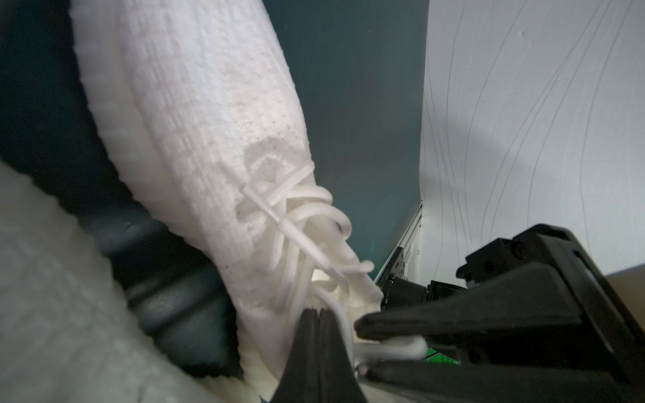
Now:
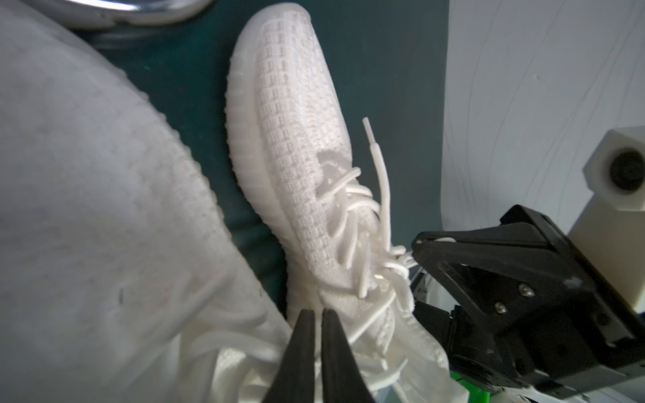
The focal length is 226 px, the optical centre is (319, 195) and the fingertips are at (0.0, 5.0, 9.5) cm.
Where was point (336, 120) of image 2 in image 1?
[278, 92]
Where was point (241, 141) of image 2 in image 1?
[116, 134]
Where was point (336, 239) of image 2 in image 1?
[271, 278]
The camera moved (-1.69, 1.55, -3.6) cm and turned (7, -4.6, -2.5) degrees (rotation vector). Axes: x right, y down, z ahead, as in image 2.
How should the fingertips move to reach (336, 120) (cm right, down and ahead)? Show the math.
Same point in image 1: (278, 92)
Lens distortion: small
With the camera's turn undone = (278, 92) rotated by (-7, 4.6, 2.5) degrees = (302, 123)
Parallax in x = 302 - 336 = -34 px
Pixels from centre = 302 - 319 = -17 px
Depth = (focal length × move right - pixels from centre × move ahead) / parallax = (226 × (-1.69) - (-17) × (-3.6)) / (-34) = (-381.94 - 61.2) / (-34) = -443.14 / (-34) = 13.0 cm
Right of the camera ≈ 1.0 cm
Down from the camera ≈ -4.1 cm
Offset = (right, down, depth) - fingertips = (1.0, -4.1, 13.0) - (0.0, 5.0, 9.5) = (1.0, -9.1, 3.5) cm
Would closing now pinch that exact spot? no
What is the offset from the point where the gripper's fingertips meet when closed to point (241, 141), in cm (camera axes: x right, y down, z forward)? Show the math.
Same point in image 1: (116, 134)
Lens distortion: small
With the camera's turn undone = (116, 134) rotated by (-7, 4.6, 2.5) degrees = (153, 158)
Parallax in x = 153 - 241 = -88 px
Pixels from centre = 153 - 319 = -166 px
Depth = (focal length × move right - pixels from centre × move ahead) / parallax = (226 × (-1.69) - (-166) × (-3.6)) / (-88) = (-381.94 - 597.6) / (-88) = -979.54 / (-88) = 11.1 cm
Right of the camera ≈ -3.8 cm
Down from the camera ≈ -2.5 cm
Offset = (right, down, depth) - fingertips = (-3.8, -2.5, 11.1) - (0.0, 5.0, 9.5) = (-3.8, -7.5, 1.6) cm
Would closing now pinch that exact spot? no
